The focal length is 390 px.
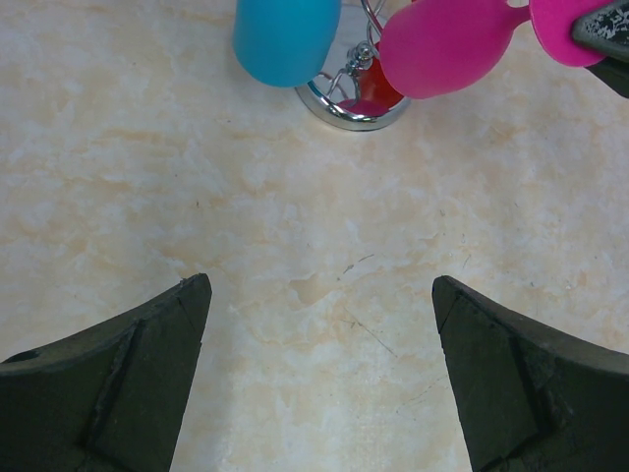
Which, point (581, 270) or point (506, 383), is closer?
point (506, 383)

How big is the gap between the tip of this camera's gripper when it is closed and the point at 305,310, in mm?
232

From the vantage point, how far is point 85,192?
0.34 metres

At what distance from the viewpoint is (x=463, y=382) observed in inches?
4.64

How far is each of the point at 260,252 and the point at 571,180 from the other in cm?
41.4

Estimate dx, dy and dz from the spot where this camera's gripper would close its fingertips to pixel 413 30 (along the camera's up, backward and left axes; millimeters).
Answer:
(173, -135, -69)

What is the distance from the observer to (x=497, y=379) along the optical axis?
95 millimetres

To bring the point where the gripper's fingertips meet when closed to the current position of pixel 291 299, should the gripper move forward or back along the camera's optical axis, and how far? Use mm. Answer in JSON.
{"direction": "forward", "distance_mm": 224}

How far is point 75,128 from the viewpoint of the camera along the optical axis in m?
0.35

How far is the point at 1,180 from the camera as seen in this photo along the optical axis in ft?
1.06

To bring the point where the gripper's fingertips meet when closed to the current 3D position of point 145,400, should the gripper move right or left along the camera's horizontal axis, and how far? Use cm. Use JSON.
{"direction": "left", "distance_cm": 4.5}

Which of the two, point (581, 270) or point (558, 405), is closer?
point (558, 405)

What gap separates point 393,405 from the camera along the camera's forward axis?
0.38 meters

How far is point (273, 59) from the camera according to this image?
28.9 centimetres

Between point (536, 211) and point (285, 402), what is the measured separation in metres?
0.37

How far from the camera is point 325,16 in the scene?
0.27 m

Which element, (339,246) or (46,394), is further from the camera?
(339,246)

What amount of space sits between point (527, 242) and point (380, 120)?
23.1 centimetres

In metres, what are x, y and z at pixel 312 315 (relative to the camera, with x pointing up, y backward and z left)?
(-0.077, -0.376, 0.007)

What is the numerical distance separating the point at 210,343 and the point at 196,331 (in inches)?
9.00

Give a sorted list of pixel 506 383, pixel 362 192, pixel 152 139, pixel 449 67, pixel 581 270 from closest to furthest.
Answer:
pixel 506 383 < pixel 449 67 < pixel 152 139 < pixel 362 192 < pixel 581 270

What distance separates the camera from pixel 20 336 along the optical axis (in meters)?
0.31

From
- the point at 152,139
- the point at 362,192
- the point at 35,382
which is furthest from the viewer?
the point at 362,192

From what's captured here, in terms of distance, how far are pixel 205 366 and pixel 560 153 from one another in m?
0.50

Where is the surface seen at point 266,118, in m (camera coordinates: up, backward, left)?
(0.123, -0.399, 0.055)

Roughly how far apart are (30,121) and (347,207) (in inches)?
11.94

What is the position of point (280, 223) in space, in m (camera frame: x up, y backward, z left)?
(0.013, -0.384, 0.039)
